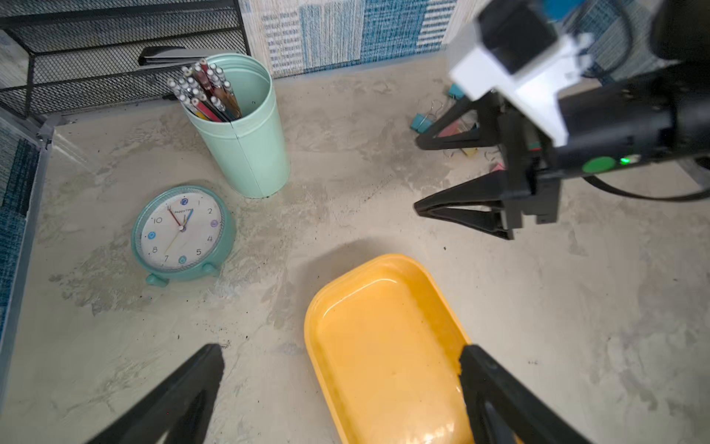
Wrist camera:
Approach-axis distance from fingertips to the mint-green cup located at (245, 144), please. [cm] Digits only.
23.7
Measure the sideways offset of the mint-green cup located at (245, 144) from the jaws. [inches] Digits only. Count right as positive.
-4.6
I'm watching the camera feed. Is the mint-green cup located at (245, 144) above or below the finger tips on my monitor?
above
